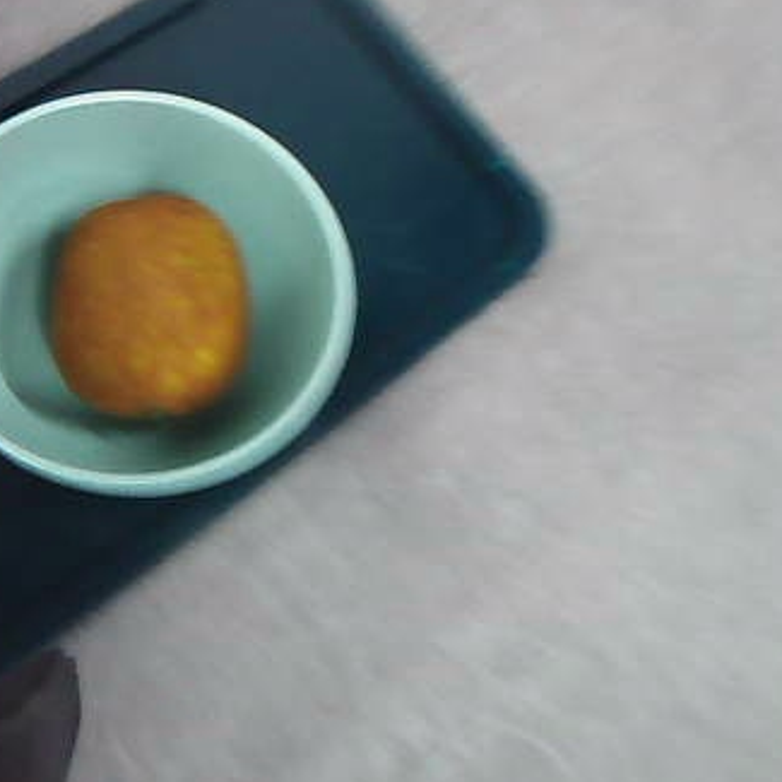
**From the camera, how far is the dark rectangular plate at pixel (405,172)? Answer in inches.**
It's 16.0 inches away.

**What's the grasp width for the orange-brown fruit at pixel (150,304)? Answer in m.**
The orange-brown fruit at pixel (150,304): about 0.059 meters.

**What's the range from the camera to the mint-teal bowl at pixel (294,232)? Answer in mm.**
Somewhere near 344 millimeters.

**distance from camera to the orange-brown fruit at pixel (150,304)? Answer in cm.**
Estimated at 32.5 centimeters.

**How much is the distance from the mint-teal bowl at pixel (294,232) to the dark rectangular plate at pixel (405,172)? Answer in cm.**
About 7.8 centimeters apart.

